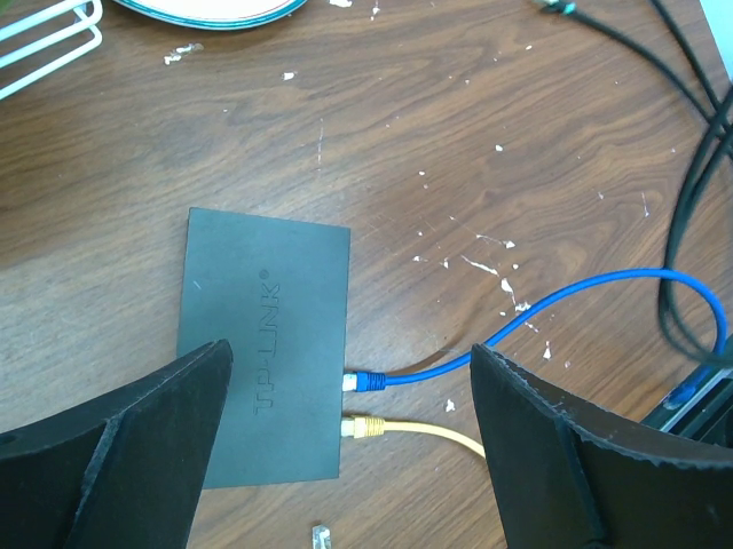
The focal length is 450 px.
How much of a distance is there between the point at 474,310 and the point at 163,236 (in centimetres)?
23.0

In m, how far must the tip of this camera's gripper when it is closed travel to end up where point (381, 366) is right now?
0.18

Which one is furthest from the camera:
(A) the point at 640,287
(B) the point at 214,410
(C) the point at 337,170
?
(A) the point at 640,287

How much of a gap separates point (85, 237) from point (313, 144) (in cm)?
15.5

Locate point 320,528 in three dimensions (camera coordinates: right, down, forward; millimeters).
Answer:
(-35, 164, 289)

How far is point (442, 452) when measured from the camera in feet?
1.09

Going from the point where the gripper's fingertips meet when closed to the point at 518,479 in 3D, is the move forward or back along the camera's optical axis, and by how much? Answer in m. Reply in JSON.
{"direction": "back", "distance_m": 0.048}

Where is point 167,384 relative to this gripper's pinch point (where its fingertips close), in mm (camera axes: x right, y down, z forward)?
(-39, 0, -46)

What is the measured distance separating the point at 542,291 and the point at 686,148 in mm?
268

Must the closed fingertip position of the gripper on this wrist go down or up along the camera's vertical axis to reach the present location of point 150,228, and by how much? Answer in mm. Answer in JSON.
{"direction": "up", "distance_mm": 55}

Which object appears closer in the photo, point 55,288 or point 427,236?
point 55,288

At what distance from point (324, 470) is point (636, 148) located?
0.43 metres

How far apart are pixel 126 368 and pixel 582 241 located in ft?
1.24

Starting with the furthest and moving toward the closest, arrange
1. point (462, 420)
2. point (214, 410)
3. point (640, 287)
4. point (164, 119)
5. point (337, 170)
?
point (640, 287) > point (462, 420) > point (337, 170) > point (164, 119) > point (214, 410)

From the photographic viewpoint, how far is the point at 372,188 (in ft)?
1.08

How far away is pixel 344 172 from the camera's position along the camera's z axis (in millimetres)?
322

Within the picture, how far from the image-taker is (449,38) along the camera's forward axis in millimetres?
371

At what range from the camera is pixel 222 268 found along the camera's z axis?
25.9cm

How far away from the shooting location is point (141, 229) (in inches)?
10.54

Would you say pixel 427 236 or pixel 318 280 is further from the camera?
pixel 427 236

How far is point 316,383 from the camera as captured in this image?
0.901 ft

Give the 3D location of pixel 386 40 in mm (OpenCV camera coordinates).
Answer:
(10, -186, 347)

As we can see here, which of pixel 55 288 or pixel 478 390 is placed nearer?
pixel 478 390

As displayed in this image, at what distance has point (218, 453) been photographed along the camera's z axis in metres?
0.25

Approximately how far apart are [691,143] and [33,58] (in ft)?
1.94

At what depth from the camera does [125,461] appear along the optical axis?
0.275 feet

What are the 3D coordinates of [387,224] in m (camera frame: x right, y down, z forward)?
(0.010, -0.040, 0.332)
